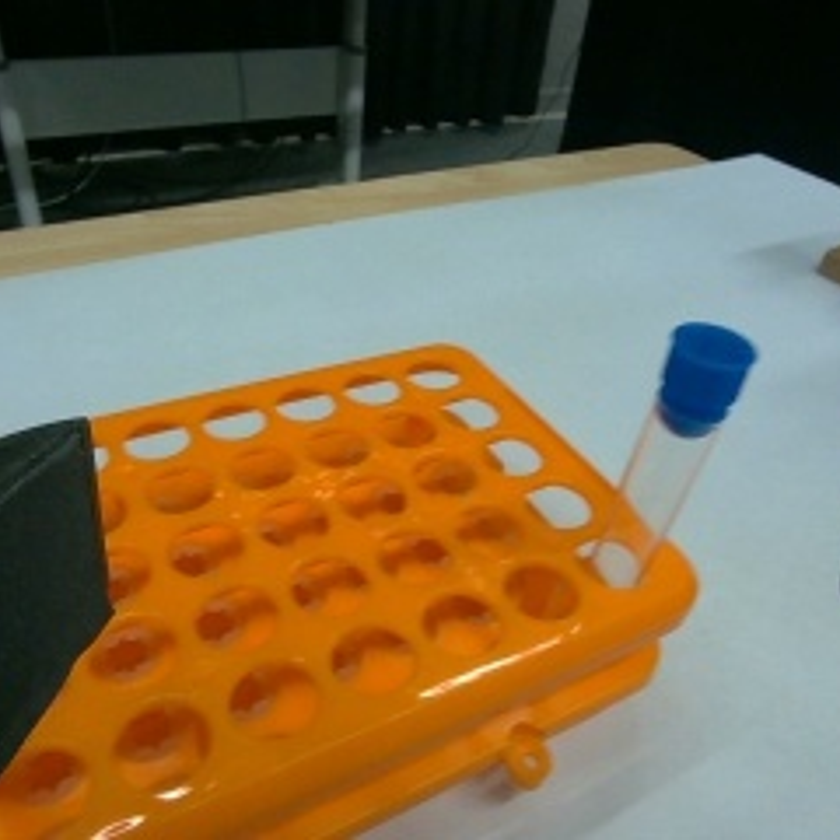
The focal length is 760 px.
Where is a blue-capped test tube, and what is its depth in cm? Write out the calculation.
Pixel: (708, 358)
Opposite edges: (637, 441), (698, 468)
Size in pixels = √((698 − 637)² + (468 − 441)²) = 67 px
Real size ≈ 1.4 cm
Distance from the camera = focal length × real size ÷ size in pixels = 760 × 1.4 ÷ 67 = 15.9 cm
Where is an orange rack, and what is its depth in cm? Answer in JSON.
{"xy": [369, 628], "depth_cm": 17.0}
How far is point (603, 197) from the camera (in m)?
0.52
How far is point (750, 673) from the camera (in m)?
0.23
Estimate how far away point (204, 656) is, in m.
0.16
